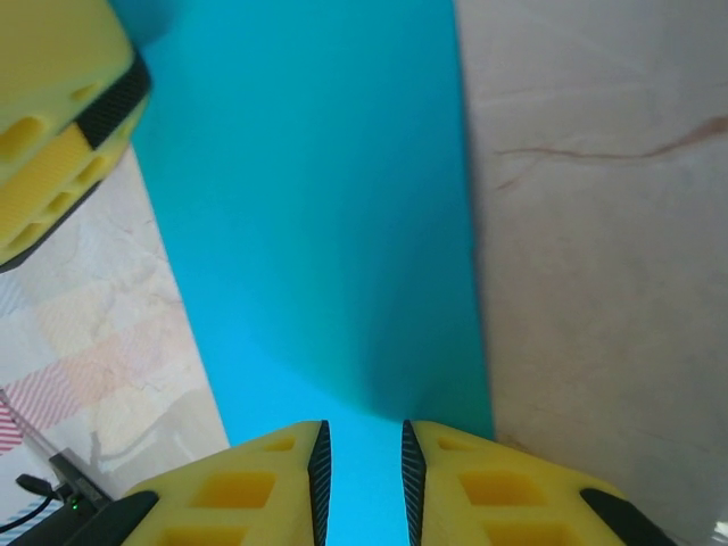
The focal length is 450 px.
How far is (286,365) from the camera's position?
0.388 ft

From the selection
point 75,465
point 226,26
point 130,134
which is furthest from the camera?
point 75,465

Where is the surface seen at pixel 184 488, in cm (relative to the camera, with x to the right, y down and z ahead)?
(-2.5, 3.1, 6.4)

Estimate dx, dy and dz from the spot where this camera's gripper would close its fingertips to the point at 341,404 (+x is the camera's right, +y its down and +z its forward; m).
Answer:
(-0.006, -0.003, 0.016)

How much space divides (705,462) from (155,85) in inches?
5.07

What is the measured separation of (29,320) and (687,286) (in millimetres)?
357

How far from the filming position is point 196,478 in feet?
0.220

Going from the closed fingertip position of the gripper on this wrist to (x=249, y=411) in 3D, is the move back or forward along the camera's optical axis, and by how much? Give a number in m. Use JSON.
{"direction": "forward", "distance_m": 0.049}

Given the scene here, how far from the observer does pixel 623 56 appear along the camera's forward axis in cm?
5.0

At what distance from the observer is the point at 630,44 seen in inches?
1.92

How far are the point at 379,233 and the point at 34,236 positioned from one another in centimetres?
9.7

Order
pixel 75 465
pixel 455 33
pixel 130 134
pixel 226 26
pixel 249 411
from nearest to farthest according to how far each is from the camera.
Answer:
pixel 455 33 → pixel 226 26 → pixel 130 134 → pixel 249 411 → pixel 75 465

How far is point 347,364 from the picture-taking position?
0.102 metres

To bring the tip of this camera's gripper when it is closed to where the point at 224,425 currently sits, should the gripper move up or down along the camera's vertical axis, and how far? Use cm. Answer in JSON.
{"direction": "down", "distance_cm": 1.9}

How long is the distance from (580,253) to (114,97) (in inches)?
4.03

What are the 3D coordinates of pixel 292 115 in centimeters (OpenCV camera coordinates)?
(-1.2, -3.0, 8.4)

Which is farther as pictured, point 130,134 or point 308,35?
point 130,134

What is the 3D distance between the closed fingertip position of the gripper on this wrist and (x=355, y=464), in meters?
0.027

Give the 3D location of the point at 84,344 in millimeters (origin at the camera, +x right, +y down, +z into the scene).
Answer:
(-144, 36, 232)

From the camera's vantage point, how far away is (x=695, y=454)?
6.2cm

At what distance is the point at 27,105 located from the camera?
7.0cm

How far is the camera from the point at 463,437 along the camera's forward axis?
0.080 meters

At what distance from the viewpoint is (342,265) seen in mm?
90

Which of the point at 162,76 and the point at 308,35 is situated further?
the point at 162,76

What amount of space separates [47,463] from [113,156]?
0.554 meters

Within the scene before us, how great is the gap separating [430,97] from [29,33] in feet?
0.208

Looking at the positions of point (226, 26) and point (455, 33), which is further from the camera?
point (226, 26)
